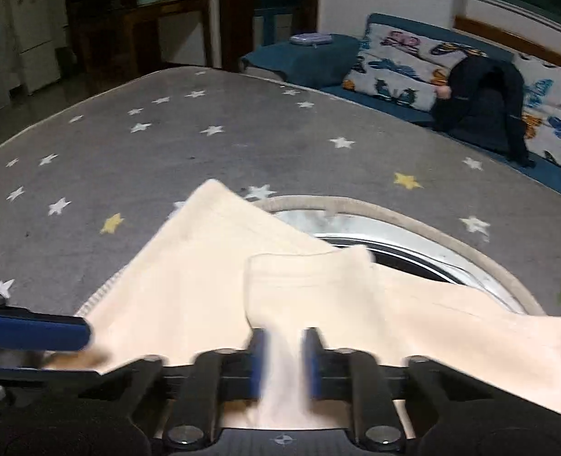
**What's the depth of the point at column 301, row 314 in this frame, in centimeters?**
15.6 cm

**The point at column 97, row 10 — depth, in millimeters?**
3054 mm

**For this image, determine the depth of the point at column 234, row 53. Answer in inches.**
91.8 in

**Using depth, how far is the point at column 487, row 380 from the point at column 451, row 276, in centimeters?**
7.9 cm

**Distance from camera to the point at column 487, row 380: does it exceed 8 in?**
Nope

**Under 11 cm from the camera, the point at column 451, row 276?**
Nope

